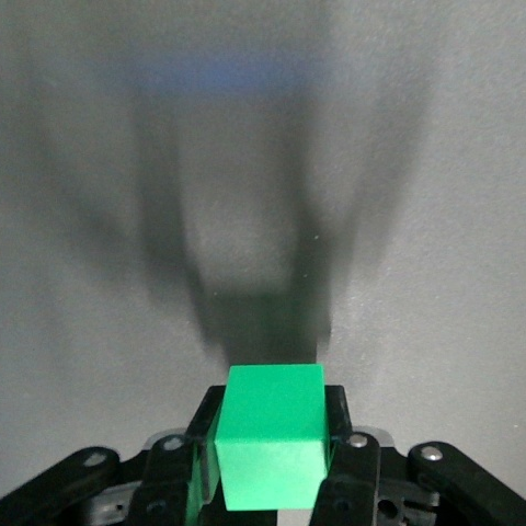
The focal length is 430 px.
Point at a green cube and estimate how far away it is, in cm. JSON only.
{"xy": [272, 427], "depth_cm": 12.6}
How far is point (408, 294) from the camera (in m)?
0.159
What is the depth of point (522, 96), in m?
0.125
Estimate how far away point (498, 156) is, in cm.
13.3
